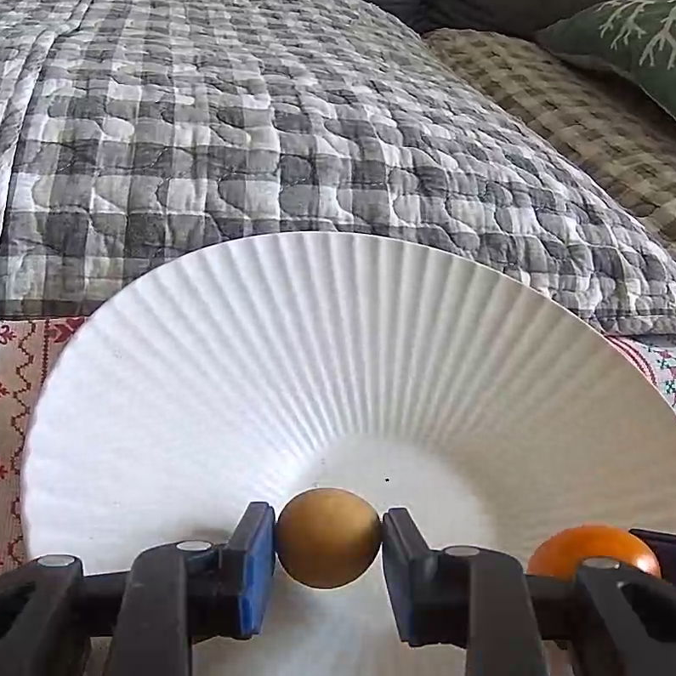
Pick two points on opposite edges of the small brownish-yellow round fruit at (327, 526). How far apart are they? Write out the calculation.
True span ≈ 2.3 cm
Endpoints: (327, 488), (327, 587)
Span in pixels = 587 − 488 = 99 px
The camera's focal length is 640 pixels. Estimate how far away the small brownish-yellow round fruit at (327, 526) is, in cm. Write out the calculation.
Distance = focal length × true span ÷ span in pixels = 640 × 2.3 ÷ 99 = 14.9 cm
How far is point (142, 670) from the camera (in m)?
0.067
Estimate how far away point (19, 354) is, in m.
0.198
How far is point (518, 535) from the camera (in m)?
0.196
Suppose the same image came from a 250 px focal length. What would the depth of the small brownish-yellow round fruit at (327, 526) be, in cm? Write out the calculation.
Distance = focal length × true span ÷ span in pixels = 250 × 2.3 ÷ 99 = 5.8 cm
